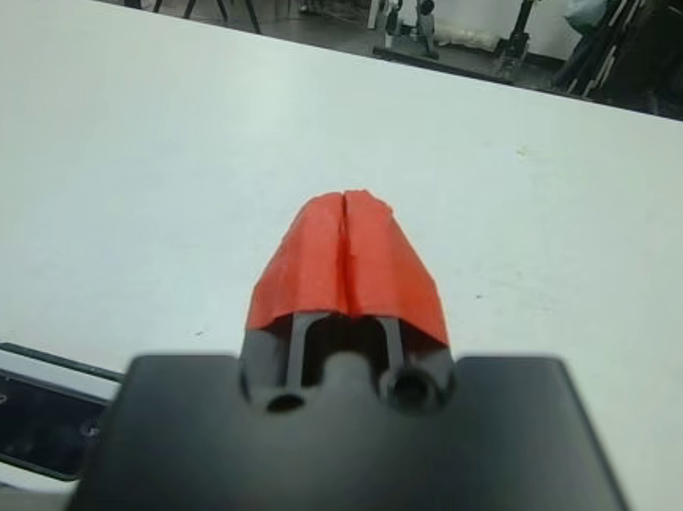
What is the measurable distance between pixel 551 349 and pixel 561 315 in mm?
31

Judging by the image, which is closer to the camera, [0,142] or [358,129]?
[0,142]

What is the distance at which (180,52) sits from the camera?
541 mm

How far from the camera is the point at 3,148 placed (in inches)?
13.00

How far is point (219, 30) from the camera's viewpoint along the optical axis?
63.0cm

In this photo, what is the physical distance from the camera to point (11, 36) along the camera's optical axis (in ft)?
1.70

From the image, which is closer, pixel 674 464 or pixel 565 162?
pixel 674 464

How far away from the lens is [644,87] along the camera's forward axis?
1.77m

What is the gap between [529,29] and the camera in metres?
3.18

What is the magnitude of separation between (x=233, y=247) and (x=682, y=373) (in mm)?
250

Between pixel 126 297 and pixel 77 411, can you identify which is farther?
pixel 126 297

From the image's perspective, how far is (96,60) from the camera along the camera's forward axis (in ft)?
1.60

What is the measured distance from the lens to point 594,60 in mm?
2775

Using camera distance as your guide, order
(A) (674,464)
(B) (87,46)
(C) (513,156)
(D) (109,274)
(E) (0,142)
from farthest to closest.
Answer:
1. (B) (87,46)
2. (C) (513,156)
3. (E) (0,142)
4. (D) (109,274)
5. (A) (674,464)

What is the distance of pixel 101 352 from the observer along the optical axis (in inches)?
8.20

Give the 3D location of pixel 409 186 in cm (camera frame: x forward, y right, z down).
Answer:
(35.9, 5.2, -5.3)

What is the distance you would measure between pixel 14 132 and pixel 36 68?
0.483 ft

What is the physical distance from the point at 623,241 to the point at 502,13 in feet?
11.22

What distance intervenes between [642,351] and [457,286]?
0.333 feet

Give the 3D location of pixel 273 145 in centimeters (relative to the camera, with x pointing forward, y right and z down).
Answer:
(38.3, -5.6, -9.0)

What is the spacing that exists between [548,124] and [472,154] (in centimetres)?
14.2

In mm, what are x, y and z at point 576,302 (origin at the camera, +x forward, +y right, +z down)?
(276, 138, 28)

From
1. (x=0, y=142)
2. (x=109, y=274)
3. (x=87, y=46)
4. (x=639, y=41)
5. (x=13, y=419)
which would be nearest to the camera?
(x=13, y=419)
